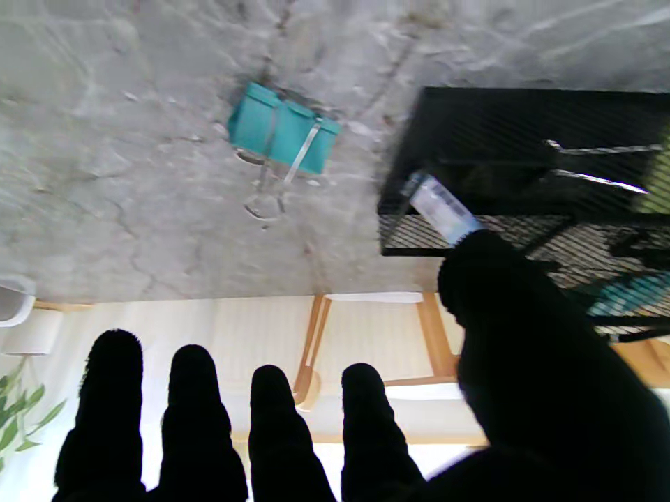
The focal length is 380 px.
Prompt: For the spot at (285,336) and the teal binder clip at (282,137), which is farther from the camera?
Response: The spot at (285,336).

Prompt: Compared with the spot at (470,125), is the spot at (305,222) farther from the camera?
Response: Yep.

Prompt: Where along the depth axis is the spot at (198,156), counting from the camera (centimetres)? Roughly is fine. Say it as you would aloud.
Response: Twenty-one centimetres.

